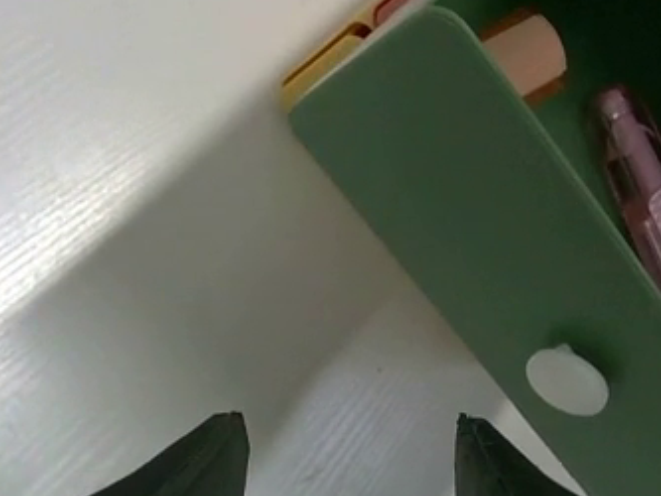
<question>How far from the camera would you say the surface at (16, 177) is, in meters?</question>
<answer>0.303</answer>
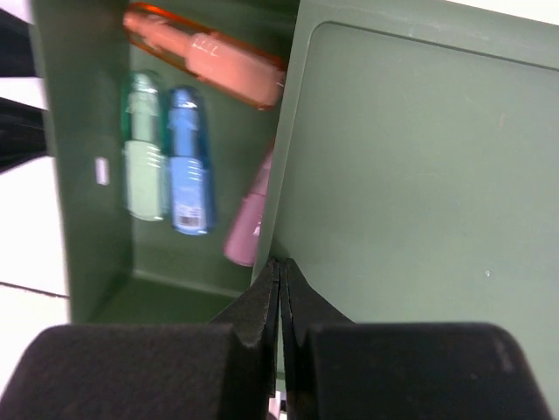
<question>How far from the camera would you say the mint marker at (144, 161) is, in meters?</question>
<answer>0.195</answer>
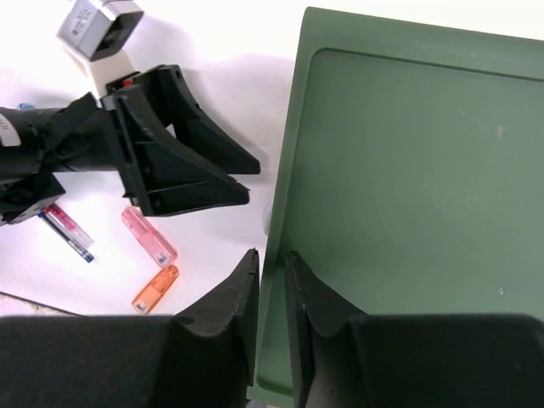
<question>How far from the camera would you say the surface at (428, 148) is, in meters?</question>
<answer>0.125</answer>
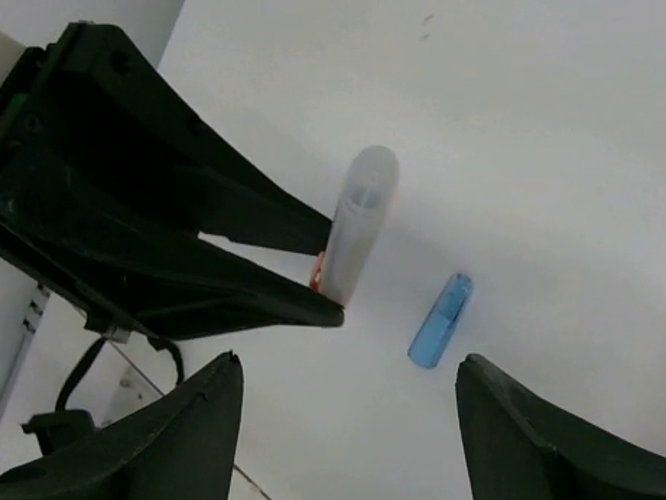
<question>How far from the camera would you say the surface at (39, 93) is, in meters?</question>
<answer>0.176</answer>
